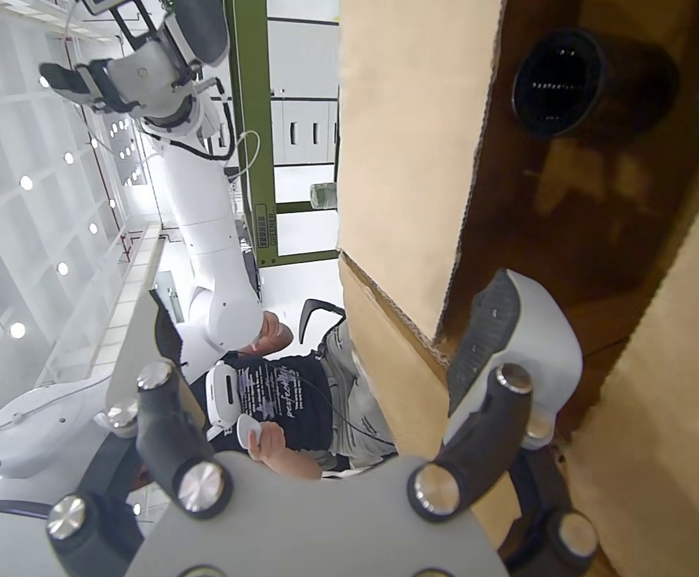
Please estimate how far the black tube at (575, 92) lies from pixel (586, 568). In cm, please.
18.5

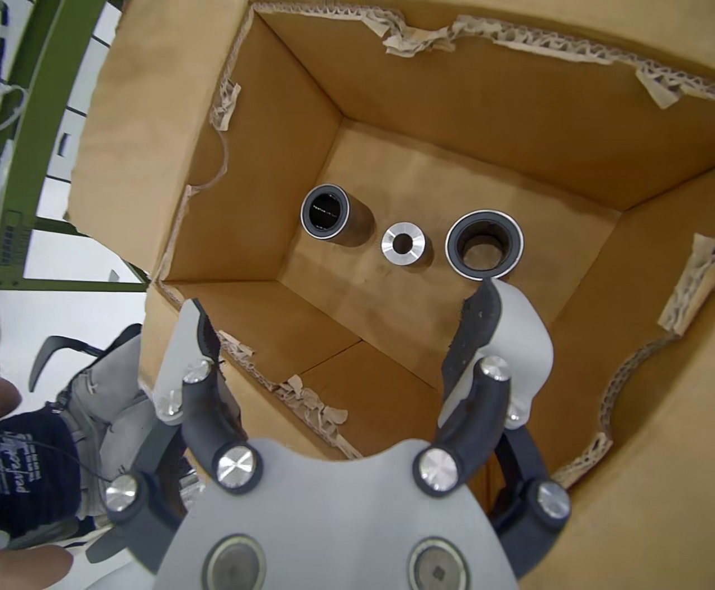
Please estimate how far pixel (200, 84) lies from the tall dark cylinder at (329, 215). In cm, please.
14.0

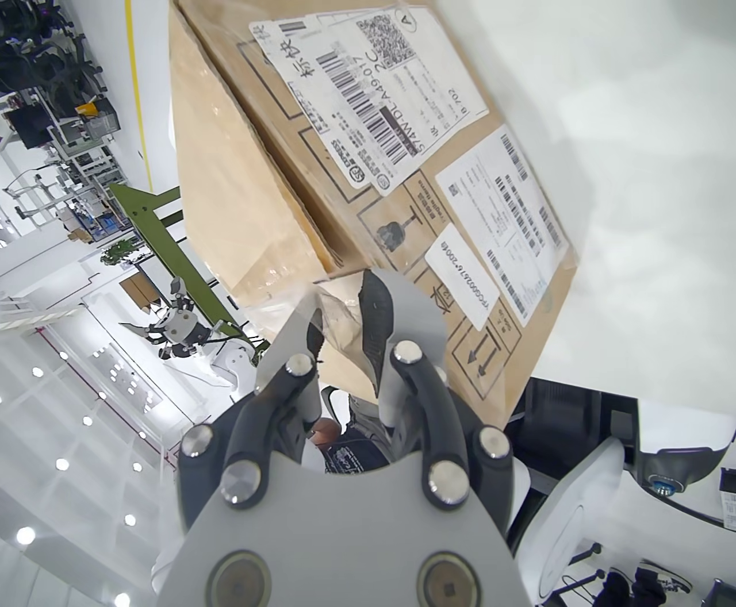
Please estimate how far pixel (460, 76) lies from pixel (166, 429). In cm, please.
744.3

